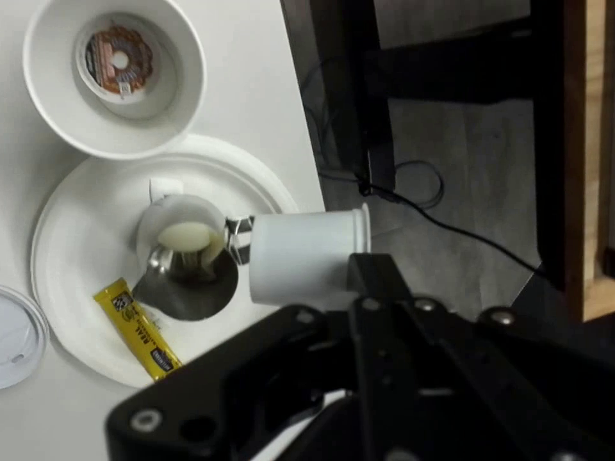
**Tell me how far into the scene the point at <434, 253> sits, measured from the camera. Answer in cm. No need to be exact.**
The point at <434, 253> sits 155 centimetres from the camera.

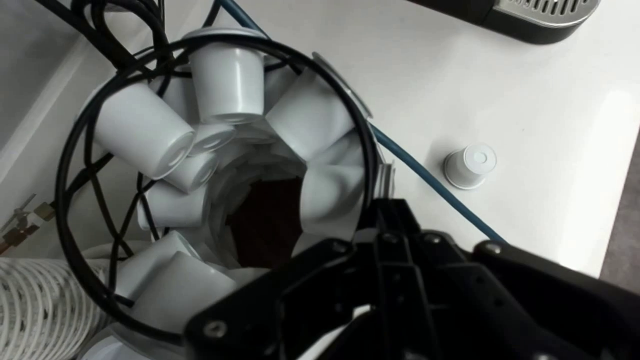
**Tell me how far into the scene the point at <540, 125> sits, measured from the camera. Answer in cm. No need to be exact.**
The point at <540, 125> sits 46 centimetres from the camera.

